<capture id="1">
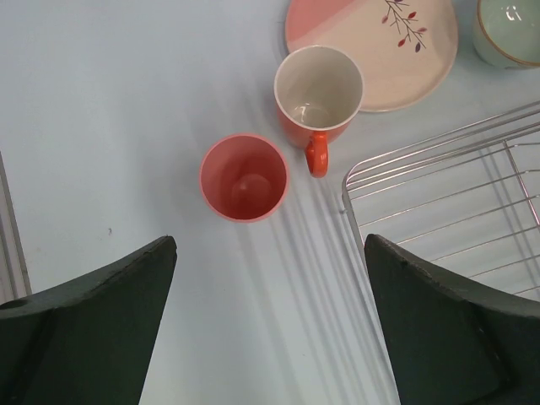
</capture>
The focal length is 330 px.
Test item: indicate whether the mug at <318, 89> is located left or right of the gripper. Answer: Right
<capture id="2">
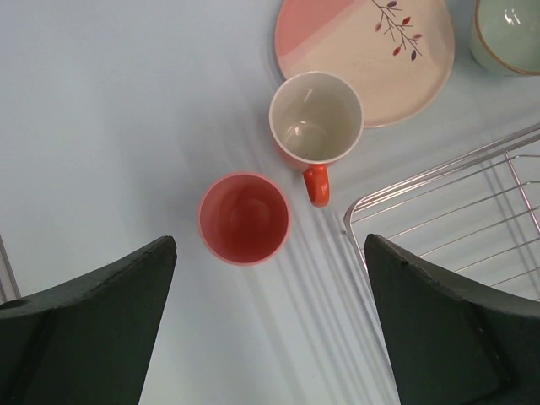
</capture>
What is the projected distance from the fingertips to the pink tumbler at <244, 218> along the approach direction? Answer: 146 millimeters
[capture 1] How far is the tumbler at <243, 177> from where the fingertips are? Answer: 244 millimeters
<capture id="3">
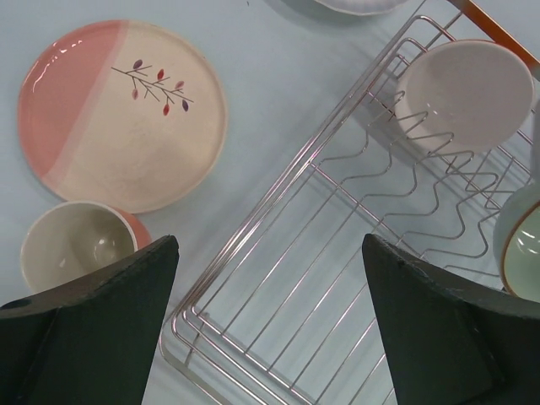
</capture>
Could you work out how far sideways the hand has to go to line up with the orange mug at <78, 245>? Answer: Left 179 millimeters
